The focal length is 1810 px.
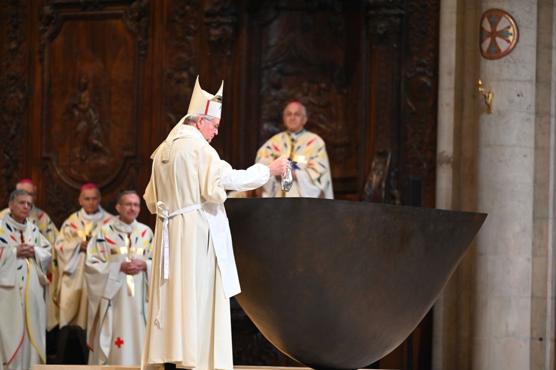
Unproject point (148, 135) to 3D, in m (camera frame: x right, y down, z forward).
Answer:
(-1.38, -0.52, 19.31)

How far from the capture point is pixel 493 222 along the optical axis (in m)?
15.6

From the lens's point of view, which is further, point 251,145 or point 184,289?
point 251,145

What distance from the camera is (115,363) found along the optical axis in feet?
52.5

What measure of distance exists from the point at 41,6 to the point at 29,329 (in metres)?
5.12

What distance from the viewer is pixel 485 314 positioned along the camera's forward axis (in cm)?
1552

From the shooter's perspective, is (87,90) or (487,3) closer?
(487,3)

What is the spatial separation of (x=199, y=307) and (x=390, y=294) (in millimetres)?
1240

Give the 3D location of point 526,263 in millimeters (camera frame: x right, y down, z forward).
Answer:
(2125, 675, 15539)

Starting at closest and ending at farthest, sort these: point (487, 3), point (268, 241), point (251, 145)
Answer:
point (268, 241) < point (487, 3) < point (251, 145)

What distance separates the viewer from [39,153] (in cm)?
2005

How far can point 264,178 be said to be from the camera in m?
10.6

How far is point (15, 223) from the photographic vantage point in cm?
1633

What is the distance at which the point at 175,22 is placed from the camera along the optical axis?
19219mm

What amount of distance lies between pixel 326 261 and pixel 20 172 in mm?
10565

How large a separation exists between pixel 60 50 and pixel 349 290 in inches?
413

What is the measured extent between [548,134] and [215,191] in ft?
19.8

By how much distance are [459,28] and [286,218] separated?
7557mm

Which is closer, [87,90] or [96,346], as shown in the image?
[96,346]

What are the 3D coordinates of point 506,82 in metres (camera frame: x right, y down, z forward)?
(1.99, -0.89, 15.77)

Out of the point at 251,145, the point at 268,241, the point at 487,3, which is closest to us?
the point at 268,241

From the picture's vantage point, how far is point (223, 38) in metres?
18.8

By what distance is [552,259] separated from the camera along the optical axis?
51.8ft
